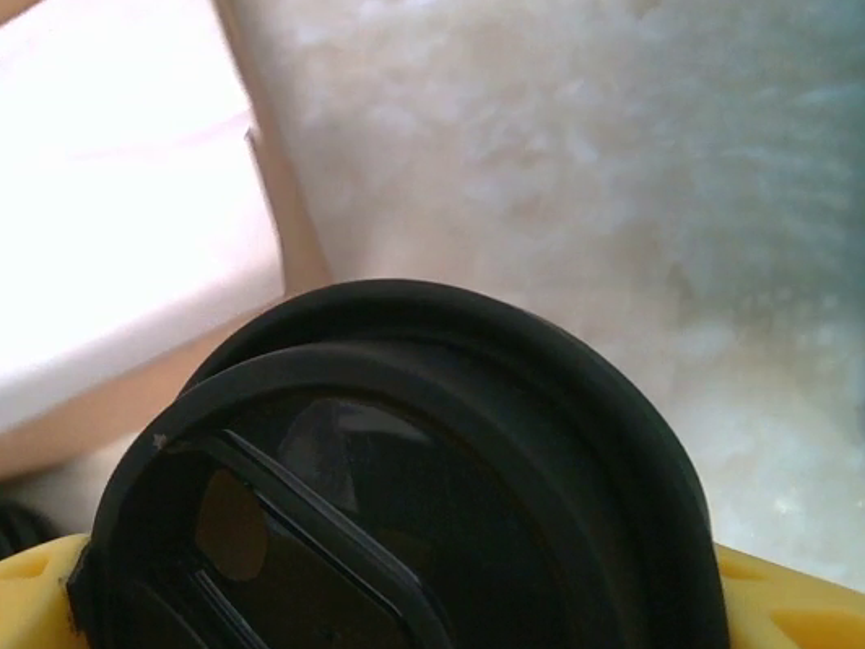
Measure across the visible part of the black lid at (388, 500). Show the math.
Actual size ≈ 7.4 cm
Edges: (103, 500), (703, 500)
Size in pixels = 703 − 103 = 600 px
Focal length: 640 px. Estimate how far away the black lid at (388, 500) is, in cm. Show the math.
Distance from the camera = focal length × actual size / size in pixels = 640 × 7.4 / 600 = 7.9 cm
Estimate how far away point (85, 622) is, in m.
0.083
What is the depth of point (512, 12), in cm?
24.7
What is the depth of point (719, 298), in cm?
20.7
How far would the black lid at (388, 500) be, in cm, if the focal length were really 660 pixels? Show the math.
Distance from the camera = focal length × actual size / size in pixels = 660 × 7.4 / 600 = 8.1 cm
